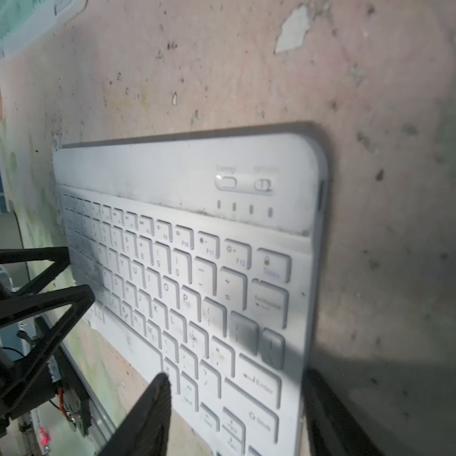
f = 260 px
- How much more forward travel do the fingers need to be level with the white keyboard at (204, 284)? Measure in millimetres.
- 36 mm
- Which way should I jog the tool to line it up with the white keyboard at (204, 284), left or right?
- left
